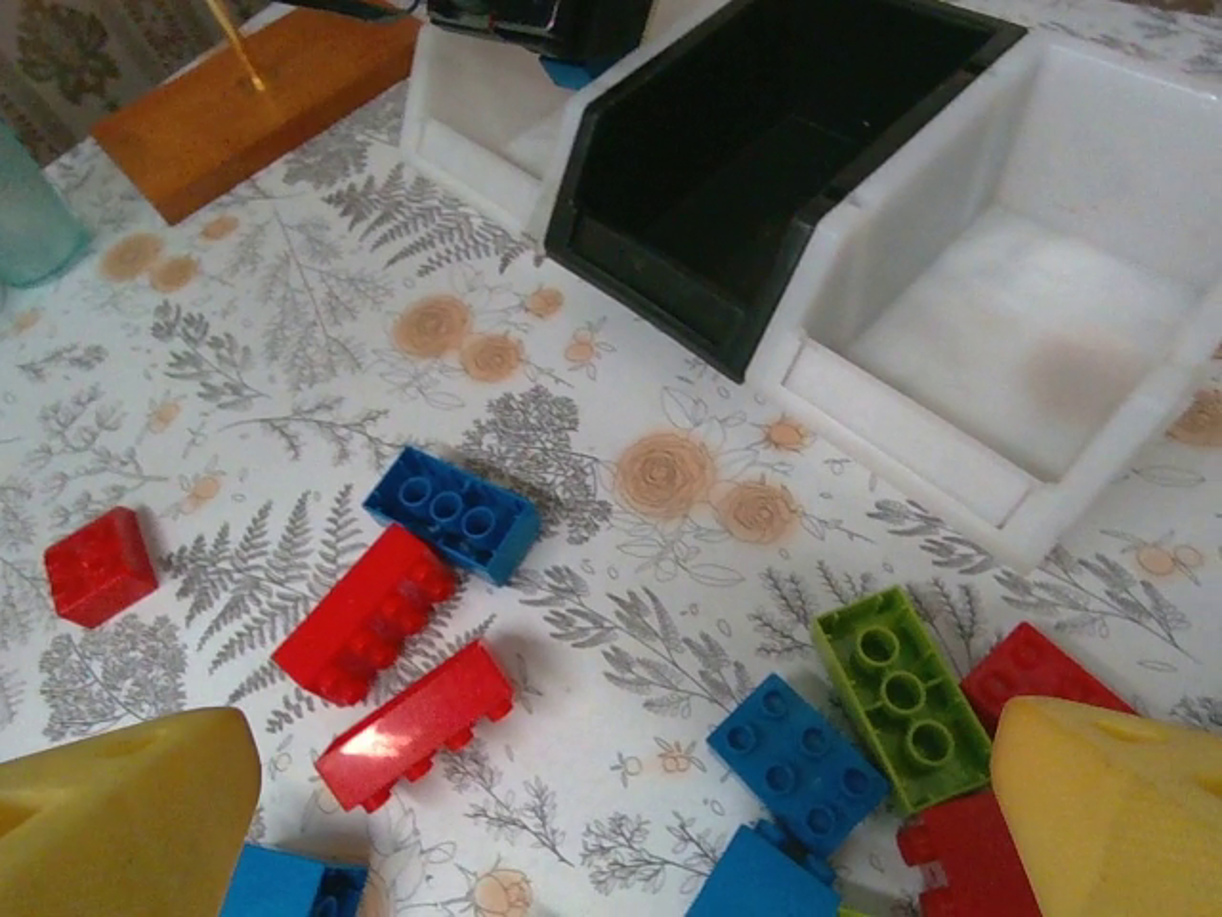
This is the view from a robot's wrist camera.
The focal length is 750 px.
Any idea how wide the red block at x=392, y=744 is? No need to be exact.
21 mm

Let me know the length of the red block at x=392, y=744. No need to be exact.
63 mm

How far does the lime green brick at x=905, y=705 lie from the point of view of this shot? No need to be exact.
236 mm

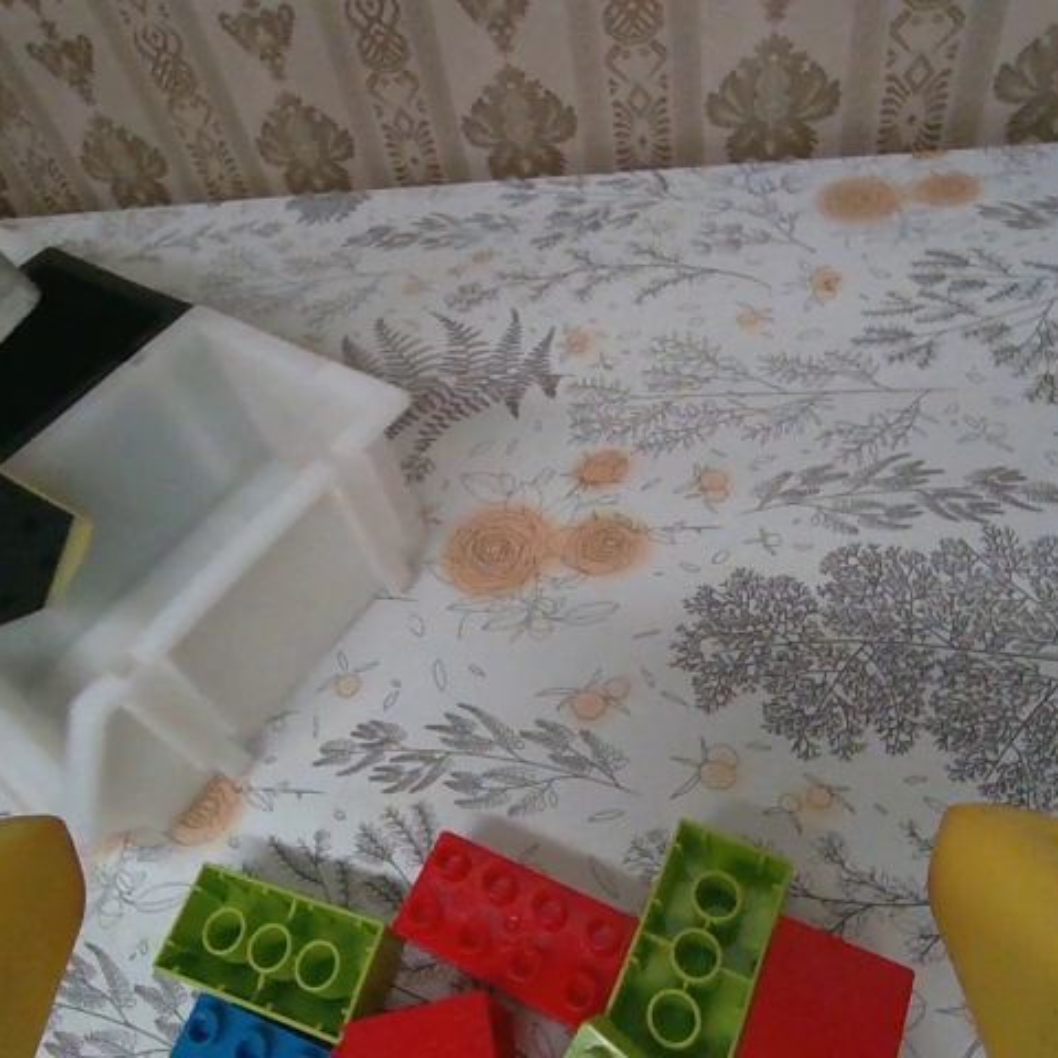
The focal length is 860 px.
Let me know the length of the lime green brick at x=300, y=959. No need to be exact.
66 mm

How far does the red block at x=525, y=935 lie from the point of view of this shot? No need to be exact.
233 mm

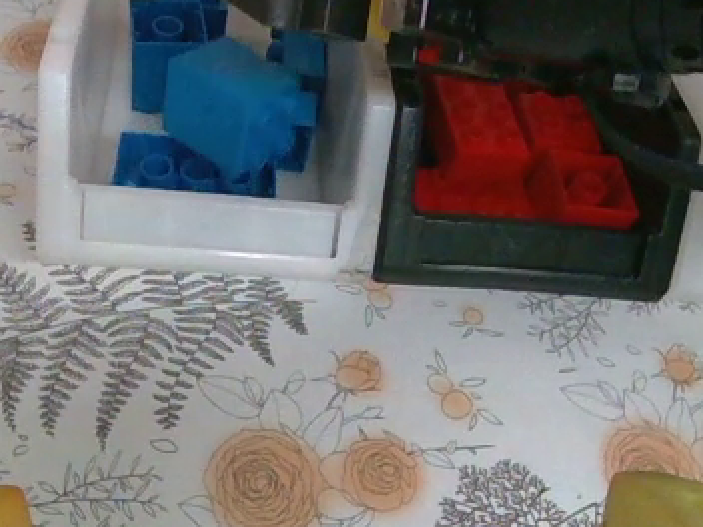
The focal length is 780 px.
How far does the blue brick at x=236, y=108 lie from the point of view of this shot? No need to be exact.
298 mm

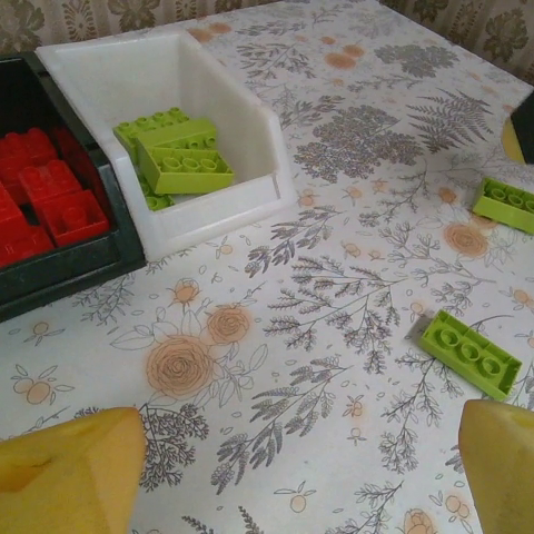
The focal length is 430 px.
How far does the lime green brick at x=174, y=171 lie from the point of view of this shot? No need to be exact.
320 mm

